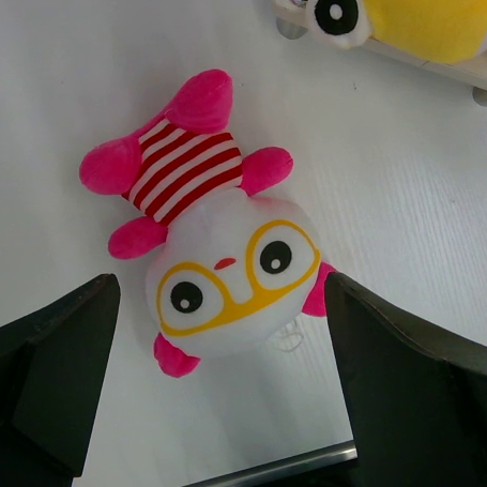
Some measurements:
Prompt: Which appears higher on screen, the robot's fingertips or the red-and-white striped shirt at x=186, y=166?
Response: the red-and-white striped shirt at x=186, y=166

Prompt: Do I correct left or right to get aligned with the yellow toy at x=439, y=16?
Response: right

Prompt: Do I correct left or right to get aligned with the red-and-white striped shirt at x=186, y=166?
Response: left

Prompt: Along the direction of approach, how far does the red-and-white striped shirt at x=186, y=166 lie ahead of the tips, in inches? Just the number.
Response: 4.7

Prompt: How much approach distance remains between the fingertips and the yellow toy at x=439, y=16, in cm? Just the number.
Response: 12.9

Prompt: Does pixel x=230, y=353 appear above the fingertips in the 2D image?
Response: no

